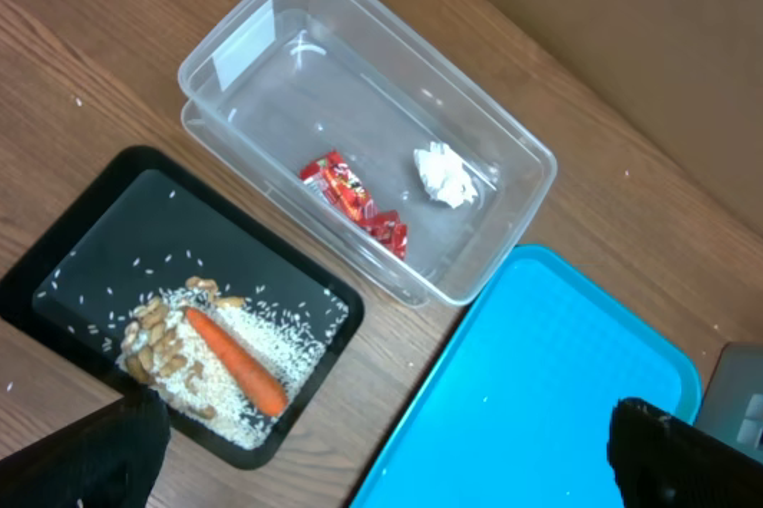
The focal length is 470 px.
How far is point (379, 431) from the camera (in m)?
0.471
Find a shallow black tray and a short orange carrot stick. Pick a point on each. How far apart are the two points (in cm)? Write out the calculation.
Shallow black tray: pixel (125, 223), depth ≈ 43.9 cm
Short orange carrot stick: pixel (256, 381), depth ≈ 42.9 cm
Offset across the image ≈ 19.4 cm
Depth offset = 43.9 - 42.9 = 1.0 cm
Total distance = sqrt(offset across the image^2 + depth offset^2) = sqrt(19.4^2 + 1.0^2) = 19.4 cm
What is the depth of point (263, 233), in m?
0.469
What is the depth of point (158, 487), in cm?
41.5
